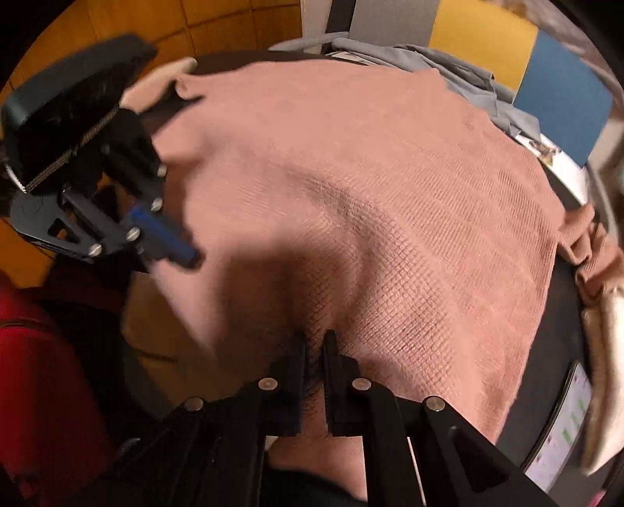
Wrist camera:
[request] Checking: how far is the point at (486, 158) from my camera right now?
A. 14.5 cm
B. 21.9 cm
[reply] B
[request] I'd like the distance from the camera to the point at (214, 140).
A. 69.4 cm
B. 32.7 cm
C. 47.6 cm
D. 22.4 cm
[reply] D
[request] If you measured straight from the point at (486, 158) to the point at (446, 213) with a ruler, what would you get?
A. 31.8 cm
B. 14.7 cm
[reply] B
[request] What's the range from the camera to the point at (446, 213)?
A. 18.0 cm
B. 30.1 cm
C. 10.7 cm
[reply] A
